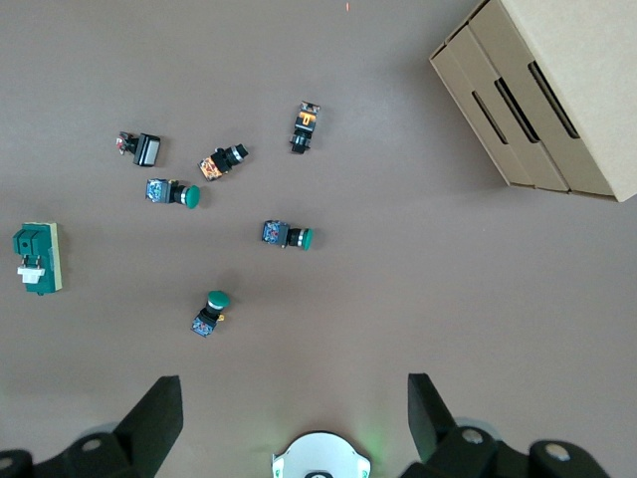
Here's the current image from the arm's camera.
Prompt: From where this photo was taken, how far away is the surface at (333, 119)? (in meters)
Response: 0.614 m

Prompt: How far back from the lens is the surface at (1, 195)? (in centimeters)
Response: 65.3 cm

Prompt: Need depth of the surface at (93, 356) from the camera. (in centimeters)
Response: 71.2 cm

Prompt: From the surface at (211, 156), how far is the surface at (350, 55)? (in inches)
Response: 10.6 in

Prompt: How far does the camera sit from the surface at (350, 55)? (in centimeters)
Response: 59.4 cm

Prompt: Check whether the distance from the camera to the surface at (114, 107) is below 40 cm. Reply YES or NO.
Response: NO

